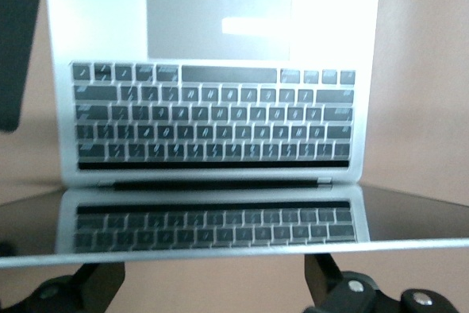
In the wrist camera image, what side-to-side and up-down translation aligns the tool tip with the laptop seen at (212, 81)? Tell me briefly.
Approximately 1.1 cm left and 9.3 cm up.
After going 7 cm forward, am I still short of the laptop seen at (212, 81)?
yes
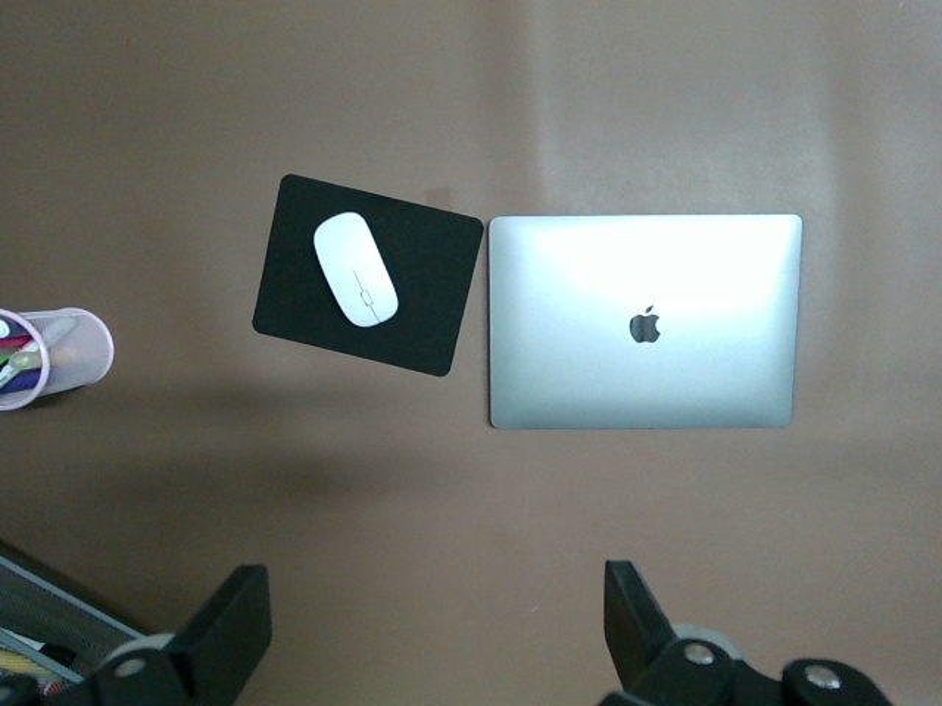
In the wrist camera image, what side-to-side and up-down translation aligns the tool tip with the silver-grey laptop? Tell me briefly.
Approximately 16.8 cm right and 6.3 cm up.
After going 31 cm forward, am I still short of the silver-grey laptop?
yes
